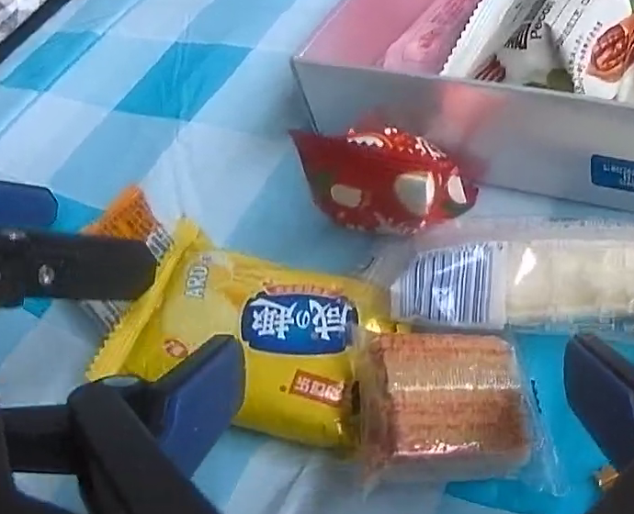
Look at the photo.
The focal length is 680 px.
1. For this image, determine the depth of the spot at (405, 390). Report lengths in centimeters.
16.4 cm.
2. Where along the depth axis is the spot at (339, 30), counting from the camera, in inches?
10.1 in.
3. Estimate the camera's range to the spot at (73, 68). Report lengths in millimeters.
366 mm.
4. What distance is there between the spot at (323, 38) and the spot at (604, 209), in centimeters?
12.1 cm.
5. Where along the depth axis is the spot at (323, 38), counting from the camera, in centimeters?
24.9 cm.
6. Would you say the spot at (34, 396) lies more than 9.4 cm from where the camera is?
Yes.
